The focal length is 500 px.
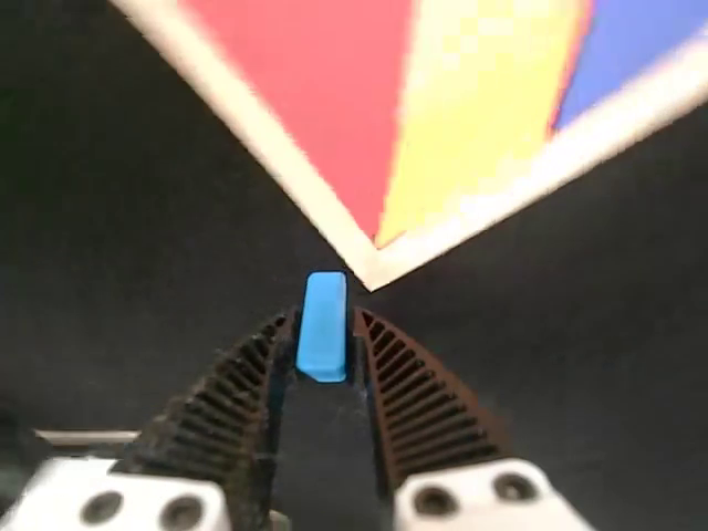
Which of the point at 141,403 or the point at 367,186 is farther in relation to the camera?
the point at 141,403

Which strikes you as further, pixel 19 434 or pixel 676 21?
pixel 19 434

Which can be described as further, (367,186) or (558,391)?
(558,391)

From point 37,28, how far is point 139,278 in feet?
0.236

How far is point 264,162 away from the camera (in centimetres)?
13.5

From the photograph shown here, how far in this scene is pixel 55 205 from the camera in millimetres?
145

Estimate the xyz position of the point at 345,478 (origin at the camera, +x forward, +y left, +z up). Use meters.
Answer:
(0.198, 0.001, -0.087)

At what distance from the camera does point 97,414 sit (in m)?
0.184

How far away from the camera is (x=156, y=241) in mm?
150

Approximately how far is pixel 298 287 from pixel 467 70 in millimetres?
79

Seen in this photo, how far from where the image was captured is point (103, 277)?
0.156 m

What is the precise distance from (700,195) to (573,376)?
69mm

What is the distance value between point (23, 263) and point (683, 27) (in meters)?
0.189

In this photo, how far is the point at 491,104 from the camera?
0.124m

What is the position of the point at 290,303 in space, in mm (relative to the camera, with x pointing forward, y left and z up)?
(160, 18, -15)

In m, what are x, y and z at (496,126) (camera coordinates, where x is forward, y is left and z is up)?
(0.126, -0.037, 0.033)

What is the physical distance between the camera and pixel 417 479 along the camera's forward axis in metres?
0.077

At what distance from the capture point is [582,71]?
12.0 centimetres

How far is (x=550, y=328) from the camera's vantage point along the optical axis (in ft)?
0.532

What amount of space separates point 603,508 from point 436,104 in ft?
0.590

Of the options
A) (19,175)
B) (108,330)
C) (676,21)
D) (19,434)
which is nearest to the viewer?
(676,21)

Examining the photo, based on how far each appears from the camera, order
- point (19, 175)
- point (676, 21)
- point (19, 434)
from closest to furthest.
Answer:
point (676, 21) < point (19, 175) < point (19, 434)

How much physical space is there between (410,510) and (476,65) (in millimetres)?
97
